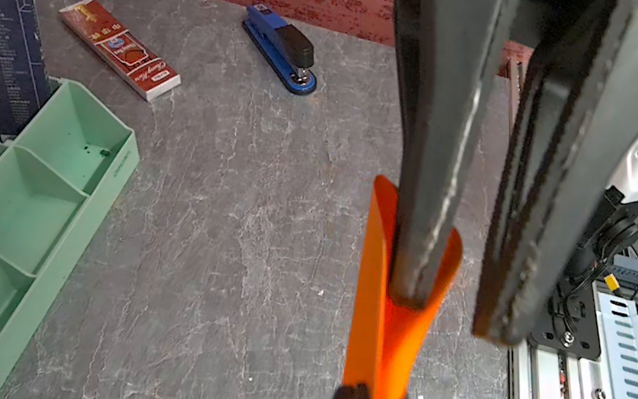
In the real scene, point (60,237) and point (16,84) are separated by 5.7 inches, point to point.
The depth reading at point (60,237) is 19.7 inches.
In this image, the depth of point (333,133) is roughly 25.7 inches.
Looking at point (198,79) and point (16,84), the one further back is point (198,79).
